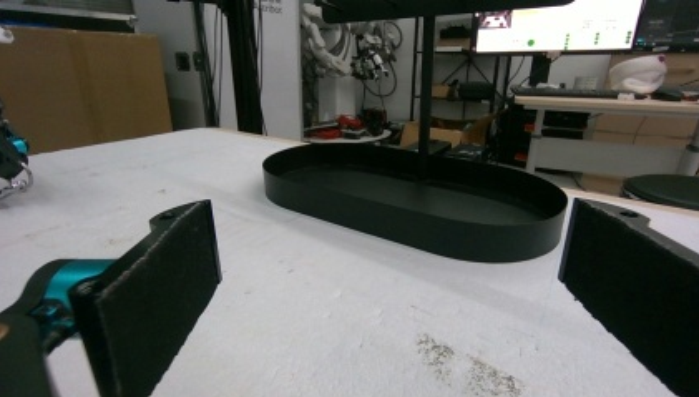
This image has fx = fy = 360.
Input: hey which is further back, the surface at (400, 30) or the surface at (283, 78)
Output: surface at (400, 30)
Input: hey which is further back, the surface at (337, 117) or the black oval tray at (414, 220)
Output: surface at (337, 117)
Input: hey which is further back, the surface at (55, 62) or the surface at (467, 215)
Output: surface at (55, 62)
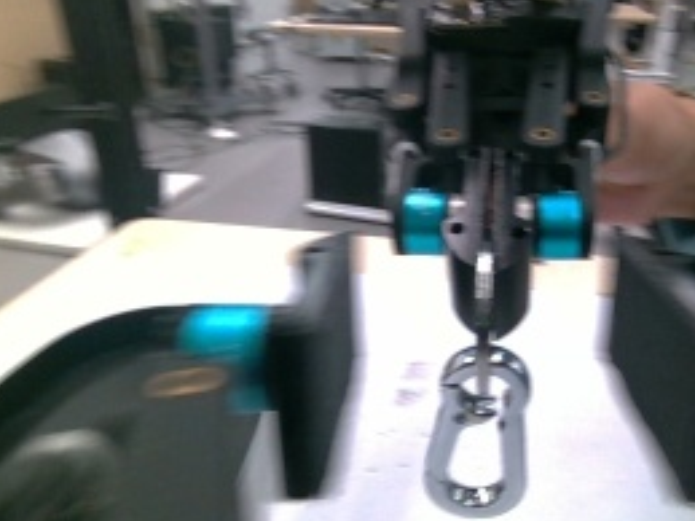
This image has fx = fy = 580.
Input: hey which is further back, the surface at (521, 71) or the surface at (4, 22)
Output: surface at (4, 22)
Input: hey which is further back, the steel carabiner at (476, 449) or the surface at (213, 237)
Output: surface at (213, 237)
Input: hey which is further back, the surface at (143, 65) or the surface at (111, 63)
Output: surface at (143, 65)
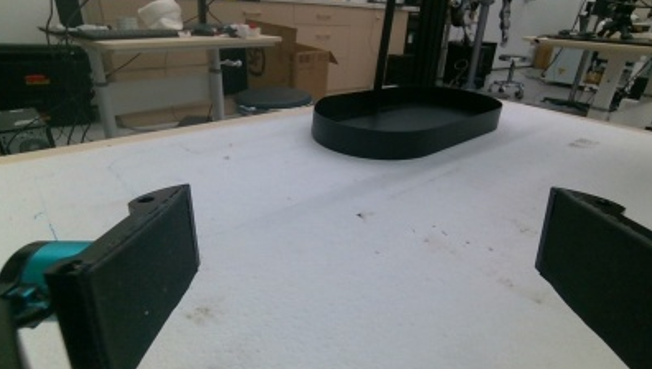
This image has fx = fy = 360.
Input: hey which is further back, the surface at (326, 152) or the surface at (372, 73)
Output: surface at (372, 73)
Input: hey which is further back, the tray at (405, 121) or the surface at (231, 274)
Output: tray at (405, 121)
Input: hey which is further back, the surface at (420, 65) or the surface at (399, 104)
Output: surface at (420, 65)
